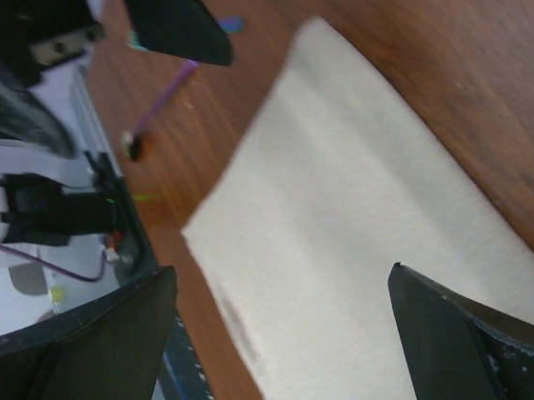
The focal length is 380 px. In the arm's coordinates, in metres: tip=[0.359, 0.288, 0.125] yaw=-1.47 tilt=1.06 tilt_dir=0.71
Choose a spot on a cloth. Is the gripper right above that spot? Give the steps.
Cloth: pixel (338, 189)
Where the gripper would land: (411, 248)
Gap right in the picture ≈ -0.054 m
Gap up in the picture ≈ 0.037 m
Picture right, in the arm's axes = (cos(yaw), sin(yaw)) = (cos(-1.47), sin(-1.47)) = (0.101, -0.995)
Picture up, in the arm's axes = (-sin(yaw), cos(yaw)) = (0.995, 0.101)
Move = gap right * picture right + gap up * picture up = -0.054 * (0.101, -0.995) + 0.037 * (0.995, 0.101) = (0.031, 0.057) m
Goal = tip + move = (0.359, 0.288) + (0.031, 0.057) = (0.390, 0.345) m
Distance to move = sqrt(0.031^2 + 0.057^2) = 0.065 m
Lined up (within 0.02 m)? 0.065 >= 0.02, so no
